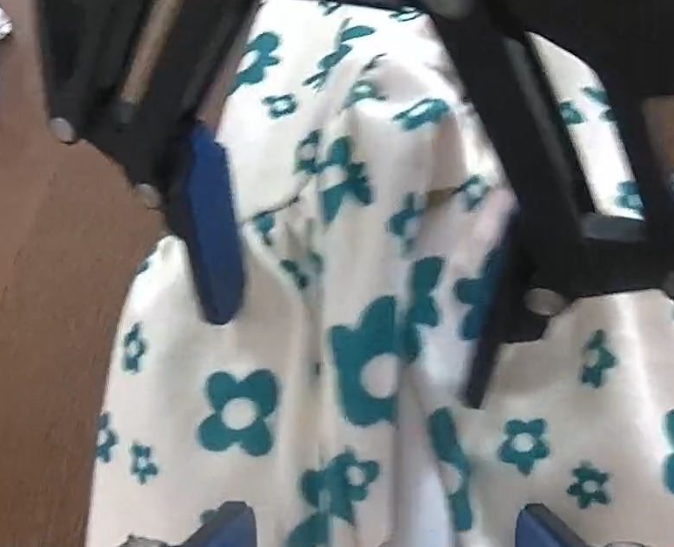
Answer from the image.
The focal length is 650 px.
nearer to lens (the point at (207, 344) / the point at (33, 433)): The point at (207, 344).
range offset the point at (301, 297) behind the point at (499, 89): 10.4 cm.
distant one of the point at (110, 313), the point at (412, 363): The point at (110, 313).
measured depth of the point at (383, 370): 17.9 cm.
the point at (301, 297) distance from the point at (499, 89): 11.6 cm.
